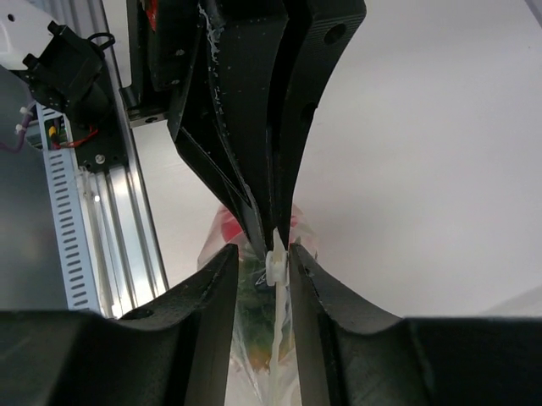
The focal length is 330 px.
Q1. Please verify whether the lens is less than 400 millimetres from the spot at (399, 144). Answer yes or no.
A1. No

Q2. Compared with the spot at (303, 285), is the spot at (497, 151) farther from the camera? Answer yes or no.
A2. Yes

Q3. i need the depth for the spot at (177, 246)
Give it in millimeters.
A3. 460

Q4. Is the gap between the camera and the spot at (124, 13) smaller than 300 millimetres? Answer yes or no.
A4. No

